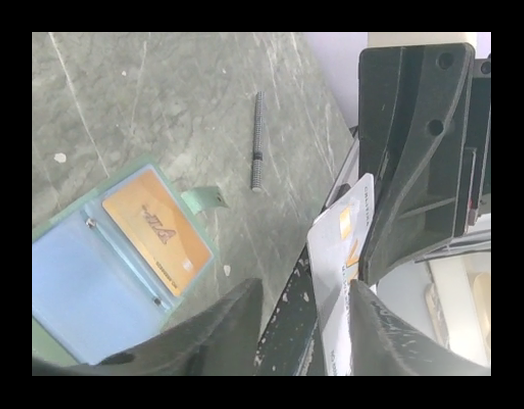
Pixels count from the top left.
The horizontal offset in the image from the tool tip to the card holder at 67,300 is 15.4 centimeters left.
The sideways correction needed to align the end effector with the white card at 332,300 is 0.3 centimeters right.
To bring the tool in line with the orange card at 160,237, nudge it left.
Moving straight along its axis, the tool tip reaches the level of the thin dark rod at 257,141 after 28.9 centimeters.
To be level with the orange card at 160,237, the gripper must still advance 11.0 centimeters.
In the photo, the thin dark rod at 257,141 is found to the left of the gripper.
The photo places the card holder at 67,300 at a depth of 23.7 centimeters.
